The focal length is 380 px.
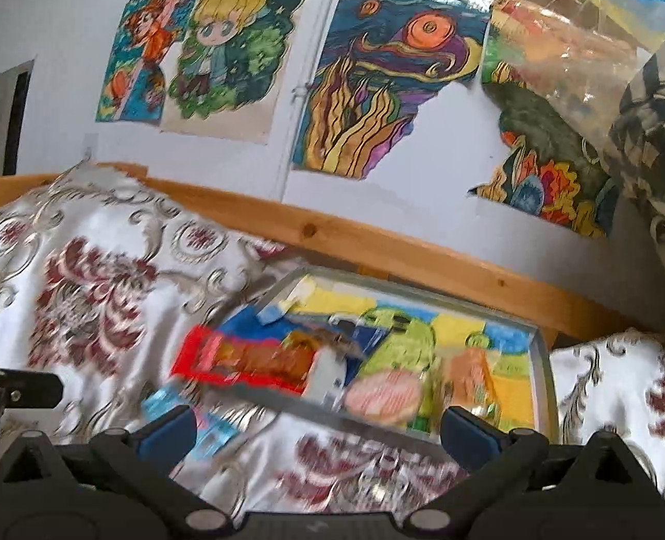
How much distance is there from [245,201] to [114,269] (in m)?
0.254

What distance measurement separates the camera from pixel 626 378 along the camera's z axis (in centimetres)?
30.6

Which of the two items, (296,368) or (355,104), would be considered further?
(355,104)

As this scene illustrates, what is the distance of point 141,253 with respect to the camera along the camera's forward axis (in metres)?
0.425

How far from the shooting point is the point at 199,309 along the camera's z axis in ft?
1.377

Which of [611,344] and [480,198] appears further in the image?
[480,198]

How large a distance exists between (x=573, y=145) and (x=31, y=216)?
777mm

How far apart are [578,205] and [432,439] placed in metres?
0.435

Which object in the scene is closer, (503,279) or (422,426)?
(422,426)

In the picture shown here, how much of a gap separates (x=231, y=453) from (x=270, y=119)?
53.2 centimetres

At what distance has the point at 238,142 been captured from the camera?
2.116ft

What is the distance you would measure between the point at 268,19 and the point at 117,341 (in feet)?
1.969

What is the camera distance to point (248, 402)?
1.181 feet

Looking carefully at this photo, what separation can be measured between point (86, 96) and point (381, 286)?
873 millimetres

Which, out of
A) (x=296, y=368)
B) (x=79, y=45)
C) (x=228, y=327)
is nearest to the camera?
(x=296, y=368)

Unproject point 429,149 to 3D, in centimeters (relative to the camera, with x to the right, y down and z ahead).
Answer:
(14.8, -18.6, 55.2)

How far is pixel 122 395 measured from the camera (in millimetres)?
305

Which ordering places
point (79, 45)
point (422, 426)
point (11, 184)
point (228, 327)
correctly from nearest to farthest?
1. point (422, 426)
2. point (228, 327)
3. point (11, 184)
4. point (79, 45)

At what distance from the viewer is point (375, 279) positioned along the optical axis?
0.537m

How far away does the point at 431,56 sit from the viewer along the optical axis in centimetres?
52.3

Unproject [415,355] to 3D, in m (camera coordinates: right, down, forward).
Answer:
(0.099, 0.099, 0.434)

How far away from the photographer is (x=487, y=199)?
1.761ft

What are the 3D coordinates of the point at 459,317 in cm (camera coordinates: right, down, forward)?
(17.4, 6.2, 49.9)
